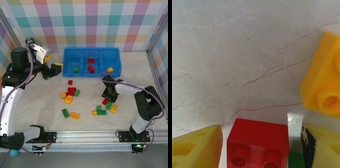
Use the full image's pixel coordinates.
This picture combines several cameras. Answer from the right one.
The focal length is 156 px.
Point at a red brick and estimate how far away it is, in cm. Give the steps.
Location: (258, 143)
Endpoints: (227, 143), (288, 143)
Span in pixels = 288 - 227 = 61 px
Physical span ≈ 3.1 cm
Depth = focal length · physical span / span in pixels = 156 · 3.1 / 61 = 7.9 cm
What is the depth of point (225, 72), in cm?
8.5
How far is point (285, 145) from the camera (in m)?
0.08
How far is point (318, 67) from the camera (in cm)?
6.4
